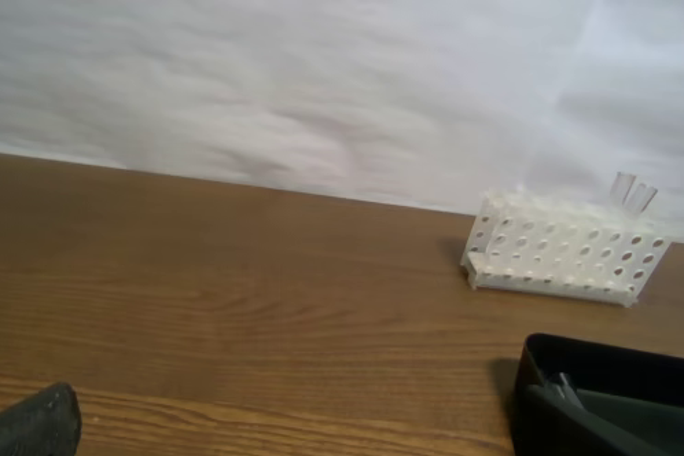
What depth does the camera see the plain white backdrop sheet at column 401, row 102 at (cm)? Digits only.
57.9
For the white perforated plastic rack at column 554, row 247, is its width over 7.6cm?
Yes
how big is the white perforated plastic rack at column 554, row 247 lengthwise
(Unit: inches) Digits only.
7.5
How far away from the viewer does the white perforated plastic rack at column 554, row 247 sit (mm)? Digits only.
451
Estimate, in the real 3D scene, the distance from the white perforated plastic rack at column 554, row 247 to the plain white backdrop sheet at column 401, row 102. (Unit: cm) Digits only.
26.1
